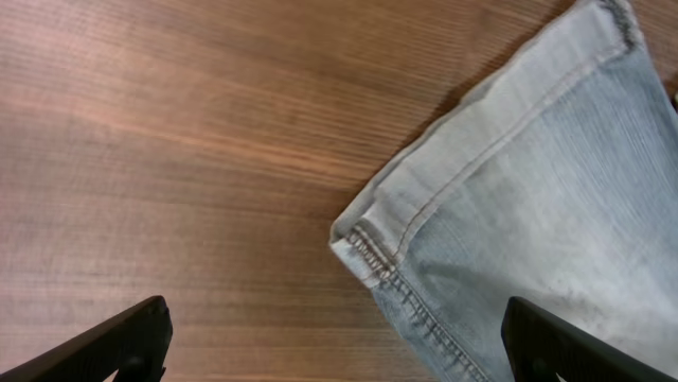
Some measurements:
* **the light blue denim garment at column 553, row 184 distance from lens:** 20cm
